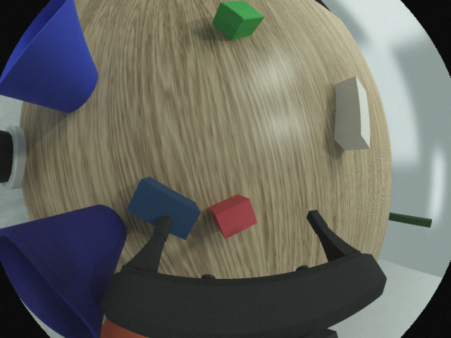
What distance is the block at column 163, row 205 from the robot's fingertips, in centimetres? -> 5.6 cm
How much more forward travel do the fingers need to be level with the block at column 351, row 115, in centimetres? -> 12.3 cm
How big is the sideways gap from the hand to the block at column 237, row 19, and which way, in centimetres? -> 0.2 cm right
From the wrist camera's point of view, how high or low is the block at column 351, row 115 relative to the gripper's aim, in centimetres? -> 8.0 cm up
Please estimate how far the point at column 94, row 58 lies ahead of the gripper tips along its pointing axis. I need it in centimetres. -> 6.9 cm
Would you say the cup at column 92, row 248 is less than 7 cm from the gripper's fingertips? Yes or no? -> no
